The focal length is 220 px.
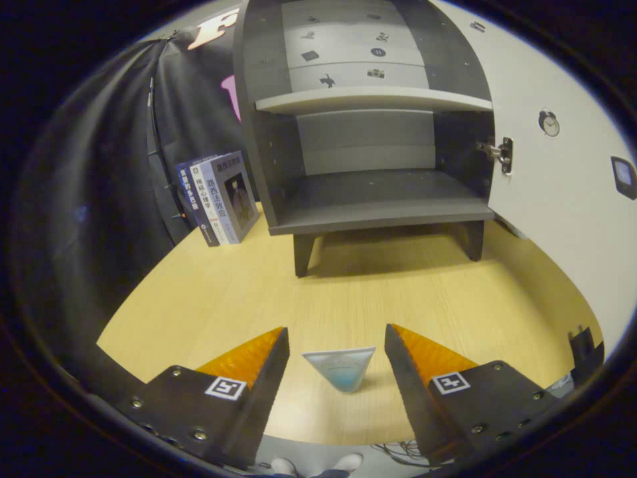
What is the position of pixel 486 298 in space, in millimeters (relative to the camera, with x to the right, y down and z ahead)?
(259, 105, 253)

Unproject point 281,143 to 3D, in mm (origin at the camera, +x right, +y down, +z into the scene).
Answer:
(-66, -190, 339)

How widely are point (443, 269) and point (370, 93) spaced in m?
0.335

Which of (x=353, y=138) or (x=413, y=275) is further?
(x=353, y=138)

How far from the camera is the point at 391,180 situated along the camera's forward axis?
421mm

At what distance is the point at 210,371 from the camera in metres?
0.080

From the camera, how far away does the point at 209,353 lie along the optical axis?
25.7cm

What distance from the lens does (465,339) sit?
0.207 metres

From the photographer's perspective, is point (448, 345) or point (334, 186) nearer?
point (448, 345)

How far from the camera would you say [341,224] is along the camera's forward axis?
0.291 meters

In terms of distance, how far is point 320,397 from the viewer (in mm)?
186

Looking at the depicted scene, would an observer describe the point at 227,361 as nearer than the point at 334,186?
Yes

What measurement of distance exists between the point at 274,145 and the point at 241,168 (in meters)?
0.273

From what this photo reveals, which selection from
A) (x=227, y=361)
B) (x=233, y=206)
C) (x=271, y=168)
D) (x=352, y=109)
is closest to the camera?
(x=227, y=361)

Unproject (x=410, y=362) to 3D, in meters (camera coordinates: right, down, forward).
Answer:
(0.047, 0.074, 0.089)

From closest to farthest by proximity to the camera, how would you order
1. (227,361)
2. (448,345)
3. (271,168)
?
(227,361)
(448,345)
(271,168)

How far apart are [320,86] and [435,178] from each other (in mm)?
361

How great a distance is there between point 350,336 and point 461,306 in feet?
0.566

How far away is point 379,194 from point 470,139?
0.736ft

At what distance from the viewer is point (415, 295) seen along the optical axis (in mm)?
297

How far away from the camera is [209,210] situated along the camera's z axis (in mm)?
474

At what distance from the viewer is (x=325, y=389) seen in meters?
0.195

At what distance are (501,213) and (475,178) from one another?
0.120 m
